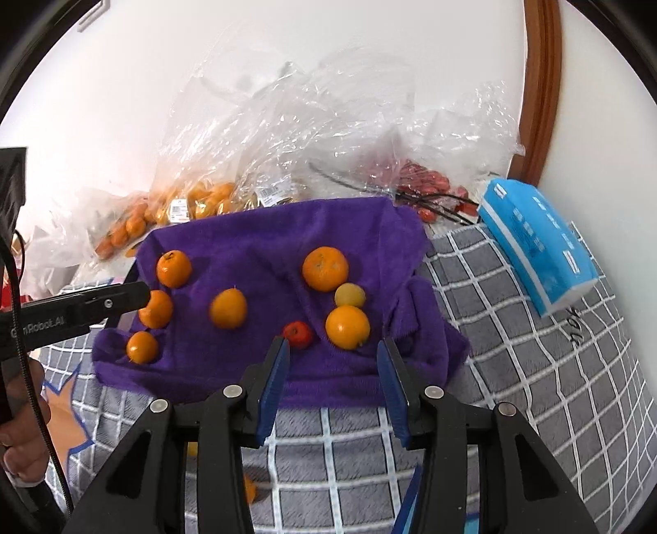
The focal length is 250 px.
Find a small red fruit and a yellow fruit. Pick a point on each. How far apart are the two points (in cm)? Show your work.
Small red fruit: pixel (297, 332), depth: about 19.5 cm
Yellow fruit: pixel (350, 293), depth: about 21.1 cm
Difference in the image plane: about 5.1 cm
Depth difference = 21.1 - 19.5 = 1.6 cm
Straight-line distance = sqrt(difference in the image plane^2 + depth difference^2) = sqrt(5.1^2 + 1.6^2) = 5.3 cm
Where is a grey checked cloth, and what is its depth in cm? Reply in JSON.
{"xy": [327, 471], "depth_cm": 14.1}
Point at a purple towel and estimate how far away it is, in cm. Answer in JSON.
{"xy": [256, 251], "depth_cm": 27.8}
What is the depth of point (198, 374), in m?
0.19
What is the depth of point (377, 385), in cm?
14.9
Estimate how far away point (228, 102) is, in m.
0.26
